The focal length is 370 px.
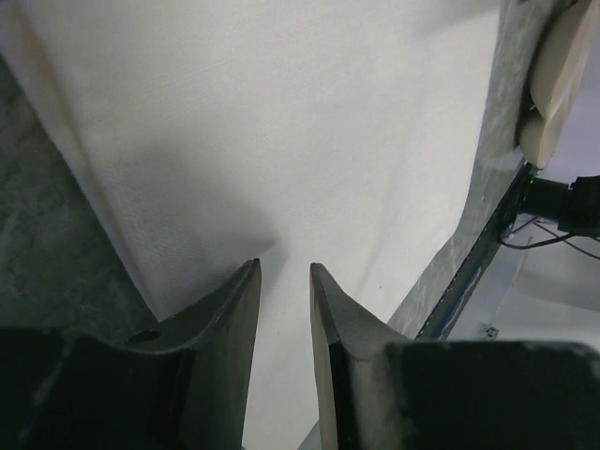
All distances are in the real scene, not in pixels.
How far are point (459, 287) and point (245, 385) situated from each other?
0.451 m

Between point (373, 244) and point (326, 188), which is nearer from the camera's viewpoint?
point (326, 188)

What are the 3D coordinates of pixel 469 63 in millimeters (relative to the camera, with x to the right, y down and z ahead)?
(127, -123, 272)

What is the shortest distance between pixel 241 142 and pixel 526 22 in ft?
1.255

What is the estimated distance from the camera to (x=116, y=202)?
0.106 meters

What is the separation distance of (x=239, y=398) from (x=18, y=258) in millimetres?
69

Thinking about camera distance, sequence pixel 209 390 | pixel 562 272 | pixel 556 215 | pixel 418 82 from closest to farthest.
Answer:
pixel 209 390 → pixel 418 82 → pixel 556 215 → pixel 562 272

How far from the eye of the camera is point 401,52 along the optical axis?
0.198m

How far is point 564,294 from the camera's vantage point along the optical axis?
3.820 feet

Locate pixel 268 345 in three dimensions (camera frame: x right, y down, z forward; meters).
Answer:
(-0.015, 0.060, 0.185)

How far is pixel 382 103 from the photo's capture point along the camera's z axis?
197mm

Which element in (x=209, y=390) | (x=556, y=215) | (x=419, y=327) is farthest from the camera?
(x=556, y=215)

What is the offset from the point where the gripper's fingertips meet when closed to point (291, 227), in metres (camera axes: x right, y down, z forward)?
(0.002, -0.018, 0.021)

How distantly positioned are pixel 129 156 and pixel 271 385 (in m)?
0.146

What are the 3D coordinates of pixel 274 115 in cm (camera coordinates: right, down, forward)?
(-0.9, -4.3, 14.2)

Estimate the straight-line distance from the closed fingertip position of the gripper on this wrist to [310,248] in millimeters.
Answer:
41

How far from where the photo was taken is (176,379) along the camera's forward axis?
0.174 ft

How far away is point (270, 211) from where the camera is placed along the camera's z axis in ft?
0.514

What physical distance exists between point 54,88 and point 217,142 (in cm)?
4.9

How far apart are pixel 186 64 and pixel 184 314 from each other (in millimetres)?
73

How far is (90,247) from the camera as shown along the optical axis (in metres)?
0.105

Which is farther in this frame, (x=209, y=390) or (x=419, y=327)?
(x=419, y=327)

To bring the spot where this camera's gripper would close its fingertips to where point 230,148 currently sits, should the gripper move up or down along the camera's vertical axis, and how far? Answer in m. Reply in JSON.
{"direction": "up", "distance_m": 0.046}

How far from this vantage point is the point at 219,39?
115 mm

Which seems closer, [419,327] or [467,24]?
[467,24]

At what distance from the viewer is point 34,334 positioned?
3.4 cm

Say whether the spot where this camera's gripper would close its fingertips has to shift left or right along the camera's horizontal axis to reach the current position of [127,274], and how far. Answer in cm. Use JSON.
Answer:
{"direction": "left", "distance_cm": 4.9}
